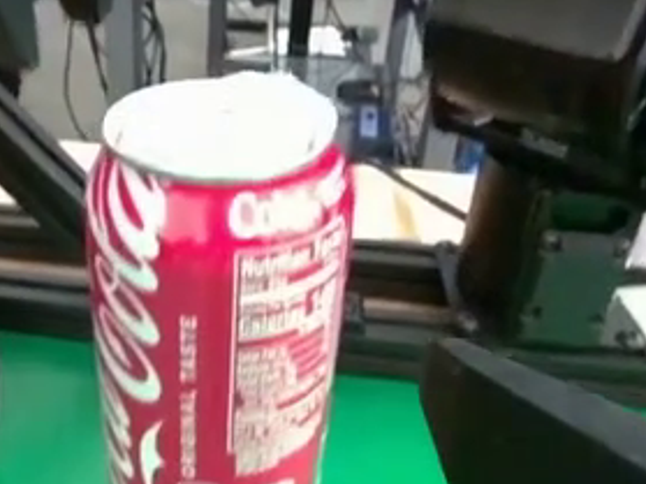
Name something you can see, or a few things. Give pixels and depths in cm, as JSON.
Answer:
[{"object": "upright Coke can", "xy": [216, 311], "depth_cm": 16.3}]

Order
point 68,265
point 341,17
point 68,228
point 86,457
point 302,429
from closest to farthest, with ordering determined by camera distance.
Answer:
point 302,429 < point 86,457 < point 68,228 < point 68,265 < point 341,17

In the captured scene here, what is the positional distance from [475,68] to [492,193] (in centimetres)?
5.2

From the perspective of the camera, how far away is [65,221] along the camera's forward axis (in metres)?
0.257

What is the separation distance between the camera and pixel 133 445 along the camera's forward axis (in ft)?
0.630

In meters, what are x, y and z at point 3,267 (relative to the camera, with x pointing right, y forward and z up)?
(-0.135, 0.300, -0.011)

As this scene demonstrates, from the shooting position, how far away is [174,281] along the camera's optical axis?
15.9 centimetres

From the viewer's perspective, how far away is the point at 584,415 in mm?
87

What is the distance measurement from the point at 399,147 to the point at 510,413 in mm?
1775

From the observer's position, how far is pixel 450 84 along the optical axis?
0.853 ft

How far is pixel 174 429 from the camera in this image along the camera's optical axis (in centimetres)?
18.3

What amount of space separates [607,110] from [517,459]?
0.160m

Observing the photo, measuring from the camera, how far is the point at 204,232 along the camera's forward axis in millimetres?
155

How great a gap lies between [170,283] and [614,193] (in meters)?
0.160

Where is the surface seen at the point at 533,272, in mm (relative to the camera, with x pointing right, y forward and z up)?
(68, 274, -10)

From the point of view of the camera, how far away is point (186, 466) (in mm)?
190

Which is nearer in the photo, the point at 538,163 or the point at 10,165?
the point at 10,165

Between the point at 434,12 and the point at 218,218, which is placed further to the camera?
the point at 434,12
